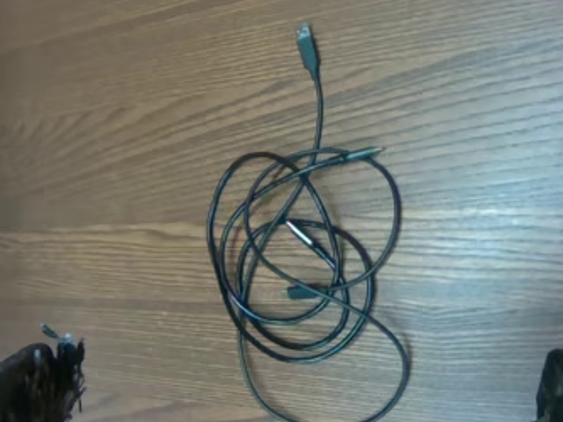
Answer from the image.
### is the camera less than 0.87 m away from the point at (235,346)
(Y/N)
Y

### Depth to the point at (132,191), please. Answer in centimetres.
54.9

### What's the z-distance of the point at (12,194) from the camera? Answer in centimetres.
62.8

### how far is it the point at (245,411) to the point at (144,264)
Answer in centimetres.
16.7

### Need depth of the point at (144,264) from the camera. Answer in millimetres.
539

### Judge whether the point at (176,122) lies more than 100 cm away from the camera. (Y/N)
N

